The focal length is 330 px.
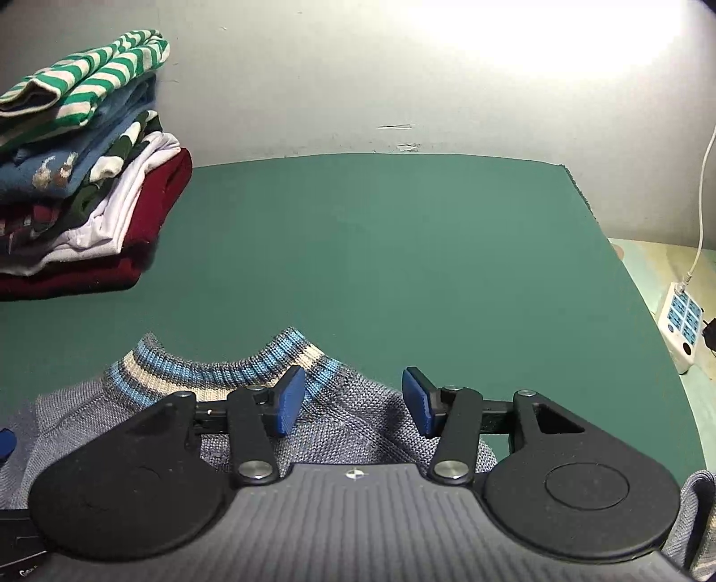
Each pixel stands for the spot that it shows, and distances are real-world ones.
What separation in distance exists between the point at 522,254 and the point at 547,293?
46mm

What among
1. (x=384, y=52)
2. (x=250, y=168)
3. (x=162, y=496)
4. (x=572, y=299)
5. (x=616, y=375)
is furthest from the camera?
(x=250, y=168)

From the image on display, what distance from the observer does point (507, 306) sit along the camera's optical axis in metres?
0.239

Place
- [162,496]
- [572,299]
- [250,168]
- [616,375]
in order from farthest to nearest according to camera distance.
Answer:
[250,168]
[572,299]
[616,375]
[162,496]

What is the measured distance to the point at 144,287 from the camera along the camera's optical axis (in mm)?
250

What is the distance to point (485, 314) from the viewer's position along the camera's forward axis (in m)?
0.235

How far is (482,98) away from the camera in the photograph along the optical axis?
34.2 centimetres

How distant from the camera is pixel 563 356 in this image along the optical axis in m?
0.209

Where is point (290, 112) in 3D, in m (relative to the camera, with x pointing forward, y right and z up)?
(0.351, -0.080, 0.218)

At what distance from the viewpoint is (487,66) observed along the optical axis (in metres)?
0.309

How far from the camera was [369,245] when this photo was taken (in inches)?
11.05

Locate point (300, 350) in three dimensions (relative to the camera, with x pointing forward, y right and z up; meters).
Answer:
(0.182, -0.031, -0.031)

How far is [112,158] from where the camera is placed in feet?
0.709

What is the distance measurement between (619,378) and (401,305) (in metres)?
0.187

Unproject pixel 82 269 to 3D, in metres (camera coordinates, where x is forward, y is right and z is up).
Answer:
(0.227, -0.252, 0.023)

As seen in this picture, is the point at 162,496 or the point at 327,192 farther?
the point at 327,192

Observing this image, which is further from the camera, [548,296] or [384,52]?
[384,52]

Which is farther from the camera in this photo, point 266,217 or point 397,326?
point 266,217

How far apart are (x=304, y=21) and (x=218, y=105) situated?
0.475 ft

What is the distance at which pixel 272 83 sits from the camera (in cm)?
32.0

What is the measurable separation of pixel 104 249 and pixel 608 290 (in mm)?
450

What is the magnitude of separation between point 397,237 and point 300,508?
0.259 m

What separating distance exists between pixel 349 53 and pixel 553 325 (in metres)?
0.342
